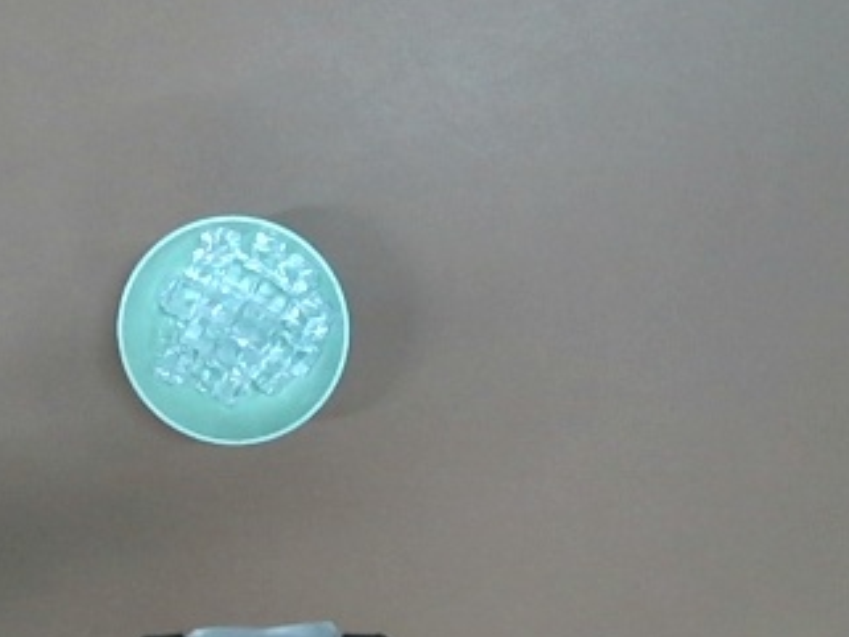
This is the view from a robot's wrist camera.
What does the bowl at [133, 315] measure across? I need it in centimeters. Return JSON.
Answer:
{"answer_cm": 13.7}
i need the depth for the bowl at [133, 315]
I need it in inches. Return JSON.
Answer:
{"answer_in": 23.8}
